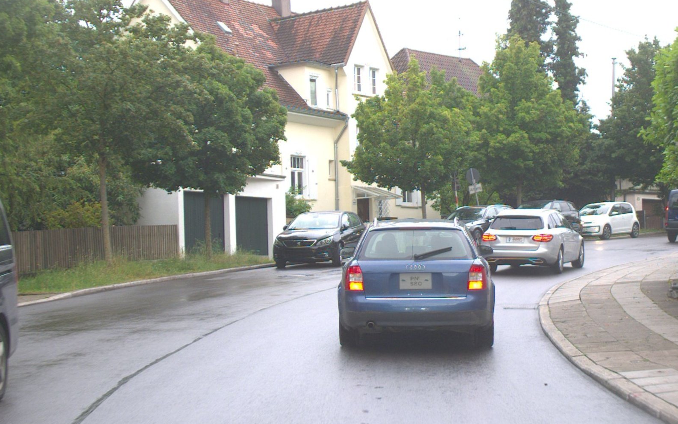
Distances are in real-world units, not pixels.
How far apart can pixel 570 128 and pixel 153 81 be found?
88.5 ft

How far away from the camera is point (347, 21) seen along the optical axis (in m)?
59.3

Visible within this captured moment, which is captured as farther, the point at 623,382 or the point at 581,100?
the point at 581,100

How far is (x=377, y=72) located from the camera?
59.0 metres

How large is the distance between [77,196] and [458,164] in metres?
17.0

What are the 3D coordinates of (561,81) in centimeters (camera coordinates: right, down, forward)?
(891, -520, 5855)

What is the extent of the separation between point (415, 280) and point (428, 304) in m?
0.27

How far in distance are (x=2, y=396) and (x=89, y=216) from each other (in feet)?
94.1

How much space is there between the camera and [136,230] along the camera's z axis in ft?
135

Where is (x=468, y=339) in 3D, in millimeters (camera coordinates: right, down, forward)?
(1401, 1364, 15800)

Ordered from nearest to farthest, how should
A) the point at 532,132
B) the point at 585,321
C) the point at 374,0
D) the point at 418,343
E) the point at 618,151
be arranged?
1. the point at 418,343
2. the point at 585,321
3. the point at 532,132
4. the point at 374,0
5. the point at 618,151

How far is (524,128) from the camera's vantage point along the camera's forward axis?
185 ft

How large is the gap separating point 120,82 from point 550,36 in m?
40.0

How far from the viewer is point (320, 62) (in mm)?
56723

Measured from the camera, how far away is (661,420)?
1109 centimetres

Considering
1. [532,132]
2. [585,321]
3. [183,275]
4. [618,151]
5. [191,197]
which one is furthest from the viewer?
[618,151]

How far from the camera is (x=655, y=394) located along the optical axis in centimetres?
1189

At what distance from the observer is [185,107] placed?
105 feet

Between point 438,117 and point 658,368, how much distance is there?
36.7 m

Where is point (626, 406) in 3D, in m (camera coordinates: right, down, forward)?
(2.32, 1.56, 11.77)

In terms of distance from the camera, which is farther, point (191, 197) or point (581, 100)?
point (581, 100)

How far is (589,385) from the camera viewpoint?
13175 mm
